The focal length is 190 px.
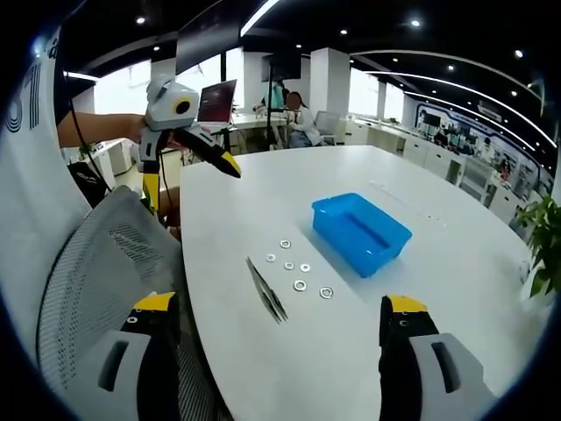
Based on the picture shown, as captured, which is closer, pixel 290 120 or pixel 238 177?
pixel 238 177

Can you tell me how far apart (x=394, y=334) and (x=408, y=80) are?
22.935ft

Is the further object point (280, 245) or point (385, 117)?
point (385, 117)

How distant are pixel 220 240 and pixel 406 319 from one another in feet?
1.029

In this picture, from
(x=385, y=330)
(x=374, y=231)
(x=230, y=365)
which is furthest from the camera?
(x=374, y=231)

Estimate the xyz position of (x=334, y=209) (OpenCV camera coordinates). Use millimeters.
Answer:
(110, -11, 378)

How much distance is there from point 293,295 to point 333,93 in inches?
179.23

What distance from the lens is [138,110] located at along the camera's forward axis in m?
2.715

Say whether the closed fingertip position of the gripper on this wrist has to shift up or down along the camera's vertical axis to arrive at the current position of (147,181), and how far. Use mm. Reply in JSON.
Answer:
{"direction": "up", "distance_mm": 103}

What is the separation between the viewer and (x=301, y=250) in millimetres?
314

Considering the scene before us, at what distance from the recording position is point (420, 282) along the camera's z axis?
0.240 metres

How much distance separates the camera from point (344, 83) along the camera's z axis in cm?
349.2

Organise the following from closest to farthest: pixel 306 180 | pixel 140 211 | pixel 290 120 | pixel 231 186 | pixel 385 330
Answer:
1. pixel 385 330
2. pixel 140 211
3. pixel 231 186
4. pixel 306 180
5. pixel 290 120

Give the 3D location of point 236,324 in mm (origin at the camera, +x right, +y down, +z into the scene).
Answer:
(-57, 138, 198)

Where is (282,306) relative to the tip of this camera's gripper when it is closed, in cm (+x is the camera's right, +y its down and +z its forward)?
(-0.3, 6.0, 9.9)

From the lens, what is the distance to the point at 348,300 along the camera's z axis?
0.755 ft

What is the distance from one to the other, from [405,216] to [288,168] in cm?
40.9

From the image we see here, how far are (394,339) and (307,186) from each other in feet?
1.593

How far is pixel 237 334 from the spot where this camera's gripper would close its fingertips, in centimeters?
11.8

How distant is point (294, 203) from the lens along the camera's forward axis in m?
0.441

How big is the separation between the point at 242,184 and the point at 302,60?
5.042m

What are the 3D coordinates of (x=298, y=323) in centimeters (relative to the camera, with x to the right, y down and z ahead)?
(2.1, 13.6, 20.4)

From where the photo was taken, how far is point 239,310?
0.215 m

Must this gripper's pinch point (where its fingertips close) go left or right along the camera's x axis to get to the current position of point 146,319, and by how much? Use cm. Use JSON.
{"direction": "left", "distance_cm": 7.3}

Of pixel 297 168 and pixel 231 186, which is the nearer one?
pixel 231 186

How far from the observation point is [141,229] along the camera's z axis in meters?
0.238

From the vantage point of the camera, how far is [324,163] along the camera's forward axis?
0.708 metres
